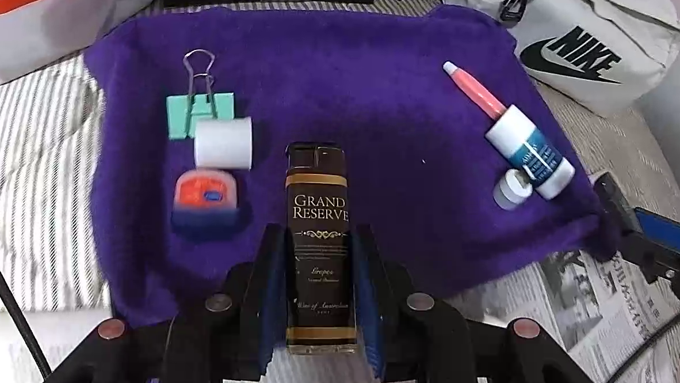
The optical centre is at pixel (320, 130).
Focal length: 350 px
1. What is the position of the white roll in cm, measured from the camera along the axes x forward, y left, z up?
(18.4, 5.0, 0.2)
